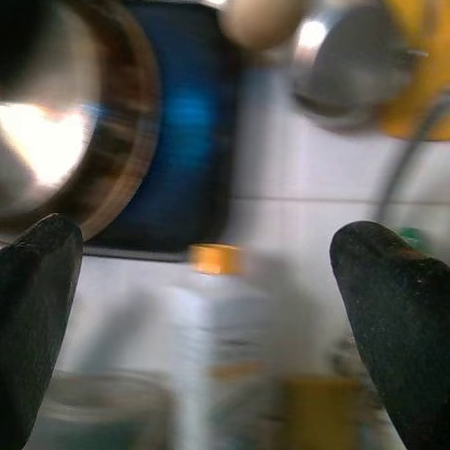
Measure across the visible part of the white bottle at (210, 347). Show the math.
Physical span ≈ 8.1 cm
Opposite edges: (173, 347), (264, 347)
Apparent span = 264 - 173 = 91 px
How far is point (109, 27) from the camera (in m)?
0.351
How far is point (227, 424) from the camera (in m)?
0.319
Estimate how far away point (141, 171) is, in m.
0.354
